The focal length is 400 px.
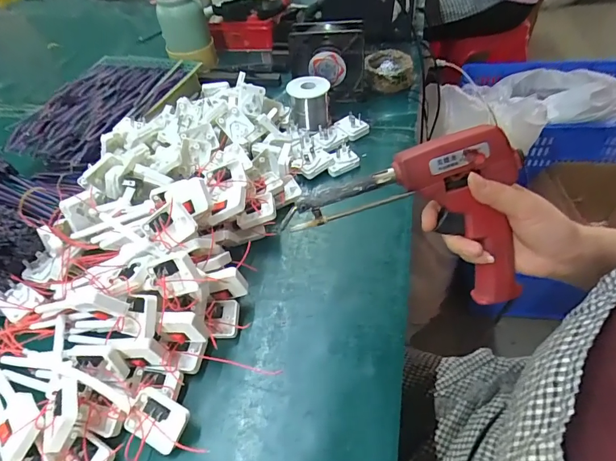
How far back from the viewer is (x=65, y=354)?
0.398 m

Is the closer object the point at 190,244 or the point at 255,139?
the point at 190,244

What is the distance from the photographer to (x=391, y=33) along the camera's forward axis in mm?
827

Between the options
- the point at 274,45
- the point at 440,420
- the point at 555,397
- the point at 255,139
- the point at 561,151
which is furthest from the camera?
the point at 561,151

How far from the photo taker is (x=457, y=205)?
317 millimetres

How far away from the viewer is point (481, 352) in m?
0.497

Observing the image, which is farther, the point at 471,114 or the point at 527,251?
the point at 471,114

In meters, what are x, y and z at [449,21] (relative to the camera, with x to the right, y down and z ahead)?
(0.491, -0.726, 1.394)

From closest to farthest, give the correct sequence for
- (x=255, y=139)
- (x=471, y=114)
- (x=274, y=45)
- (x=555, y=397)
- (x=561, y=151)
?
(x=555, y=397), (x=255, y=139), (x=274, y=45), (x=471, y=114), (x=561, y=151)

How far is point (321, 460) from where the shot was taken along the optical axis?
0.329m

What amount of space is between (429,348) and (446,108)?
600 mm

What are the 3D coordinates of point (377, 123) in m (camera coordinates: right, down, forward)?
(0.111, -0.171, 0.644)

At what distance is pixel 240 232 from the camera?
1.613 feet

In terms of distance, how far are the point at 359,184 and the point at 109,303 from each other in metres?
0.233

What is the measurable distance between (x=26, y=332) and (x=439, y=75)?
0.976 metres

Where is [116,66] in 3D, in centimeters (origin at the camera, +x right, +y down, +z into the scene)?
(-34.2, -29.3, 71.7)

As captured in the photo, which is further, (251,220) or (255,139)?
(255,139)

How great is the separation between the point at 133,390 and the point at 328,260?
239 mm

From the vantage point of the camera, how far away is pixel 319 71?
0.642 metres

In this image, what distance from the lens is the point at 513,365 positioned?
0.457 meters

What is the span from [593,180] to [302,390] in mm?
1264

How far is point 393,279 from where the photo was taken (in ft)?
1.459

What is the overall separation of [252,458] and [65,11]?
1.316m
